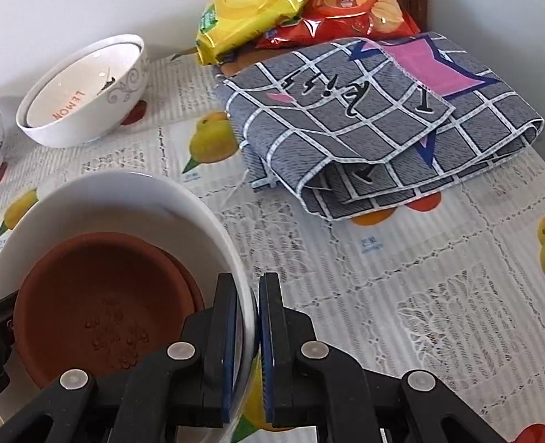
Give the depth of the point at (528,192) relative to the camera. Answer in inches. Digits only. 9.6
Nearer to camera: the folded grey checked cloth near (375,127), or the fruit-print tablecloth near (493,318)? fruit-print tablecloth
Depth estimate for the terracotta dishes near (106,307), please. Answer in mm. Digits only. 122
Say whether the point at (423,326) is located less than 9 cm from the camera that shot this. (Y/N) N.
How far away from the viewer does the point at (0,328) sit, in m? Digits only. 0.101
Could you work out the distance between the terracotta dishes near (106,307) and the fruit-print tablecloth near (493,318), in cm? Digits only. 23.8
